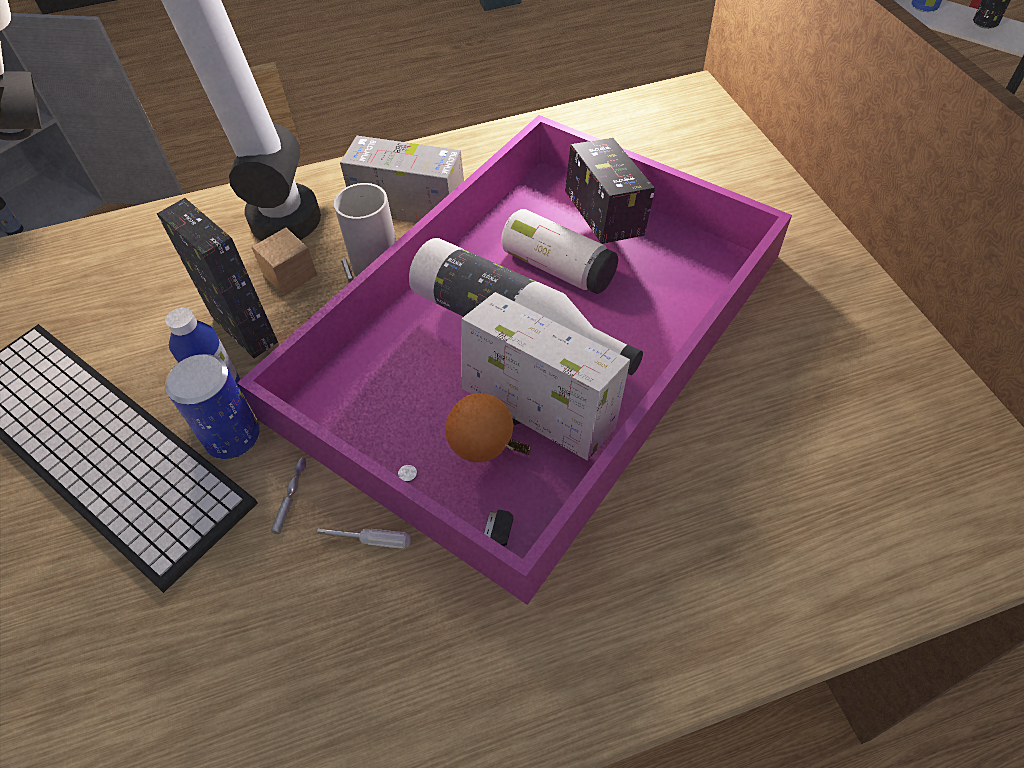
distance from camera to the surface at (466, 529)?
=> 75.4 cm
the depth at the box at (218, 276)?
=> 86.9 cm
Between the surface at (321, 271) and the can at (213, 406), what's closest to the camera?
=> the can at (213, 406)
